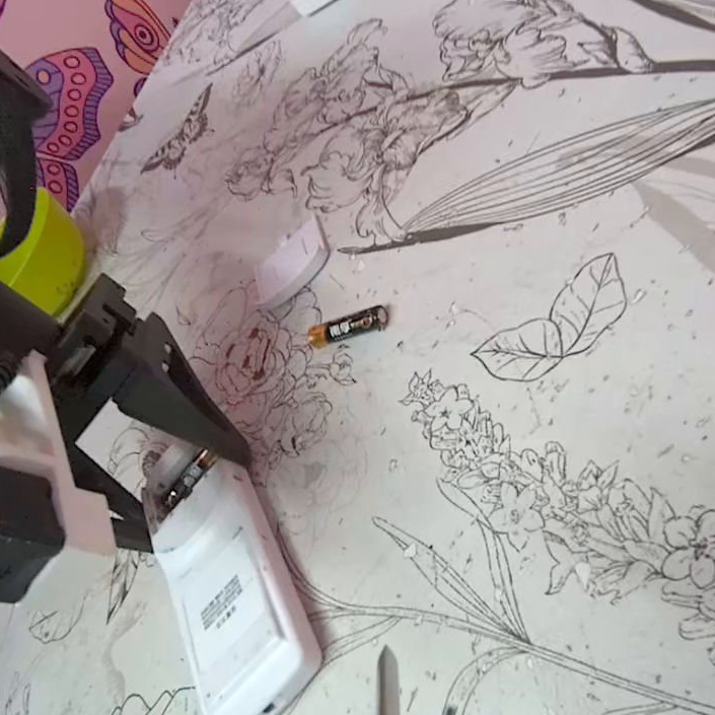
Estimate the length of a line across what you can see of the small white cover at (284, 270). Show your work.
Physical span ≈ 5.3 cm
Opposite edges: (257, 300), (322, 232)
Apparent span = sqrt((322 - 257)^2 + (300 - 232)^2) = 94 px
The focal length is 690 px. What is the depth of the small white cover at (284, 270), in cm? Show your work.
Depth = focal length * physical span / apparent span = 690 * 5.3 / 94 = 38.9 cm
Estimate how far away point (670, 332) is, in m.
0.238
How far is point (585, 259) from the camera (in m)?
0.272
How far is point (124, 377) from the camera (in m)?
0.282
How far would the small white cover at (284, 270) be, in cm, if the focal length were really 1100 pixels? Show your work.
Depth = focal length * physical span / apparent span = 1100 * 5.3 / 94 = 62.0 cm
